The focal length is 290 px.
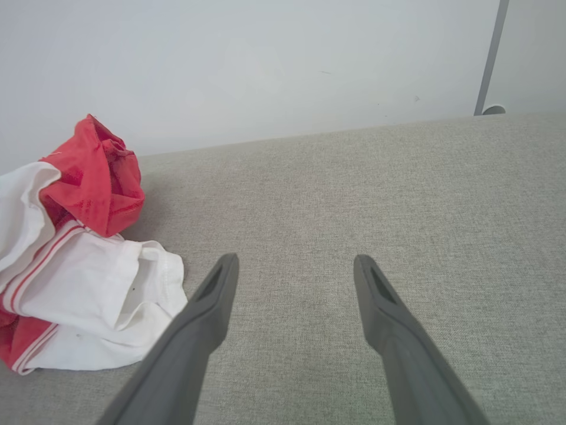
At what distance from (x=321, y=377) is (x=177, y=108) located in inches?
20.94

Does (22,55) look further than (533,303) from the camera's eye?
Yes

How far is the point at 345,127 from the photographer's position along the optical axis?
0.551 meters

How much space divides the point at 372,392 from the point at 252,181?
22.2 cm

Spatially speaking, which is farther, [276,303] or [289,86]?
[289,86]

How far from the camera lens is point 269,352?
0.186 metres

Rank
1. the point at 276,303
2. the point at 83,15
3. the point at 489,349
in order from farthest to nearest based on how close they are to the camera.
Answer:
1. the point at 83,15
2. the point at 276,303
3. the point at 489,349

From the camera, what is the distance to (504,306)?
0.576ft

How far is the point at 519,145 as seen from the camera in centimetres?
28.8

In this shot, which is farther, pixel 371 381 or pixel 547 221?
pixel 547 221

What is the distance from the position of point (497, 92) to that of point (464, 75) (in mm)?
78

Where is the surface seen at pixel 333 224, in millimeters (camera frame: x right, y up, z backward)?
(43, -10, -247)

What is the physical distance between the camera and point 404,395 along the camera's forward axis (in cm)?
6.5

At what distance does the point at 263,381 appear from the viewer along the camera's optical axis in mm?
176

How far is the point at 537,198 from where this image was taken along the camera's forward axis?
232 mm

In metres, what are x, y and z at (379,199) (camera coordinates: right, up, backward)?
(0.087, 0.011, -0.259)

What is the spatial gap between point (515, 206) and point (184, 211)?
30.0 cm

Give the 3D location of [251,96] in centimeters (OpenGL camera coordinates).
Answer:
(-5.7, 21.0, -52.6)

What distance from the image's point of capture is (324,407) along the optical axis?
161 mm

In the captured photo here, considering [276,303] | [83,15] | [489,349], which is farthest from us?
[83,15]

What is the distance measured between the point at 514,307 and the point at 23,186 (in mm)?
340

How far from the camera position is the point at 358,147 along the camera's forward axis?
1.104 ft

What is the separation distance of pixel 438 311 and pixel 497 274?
5.3 cm
